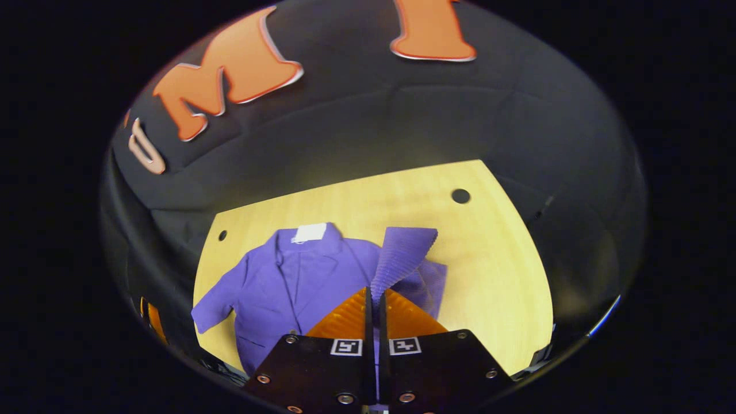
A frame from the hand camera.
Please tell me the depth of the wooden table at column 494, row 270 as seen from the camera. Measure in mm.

299 mm

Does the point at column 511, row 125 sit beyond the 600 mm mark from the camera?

no

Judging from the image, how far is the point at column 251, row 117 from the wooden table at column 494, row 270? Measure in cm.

61.5 cm

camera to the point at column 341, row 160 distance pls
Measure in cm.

46.0 cm

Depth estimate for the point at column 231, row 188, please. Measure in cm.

48.8 cm

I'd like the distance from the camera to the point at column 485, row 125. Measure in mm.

350 mm

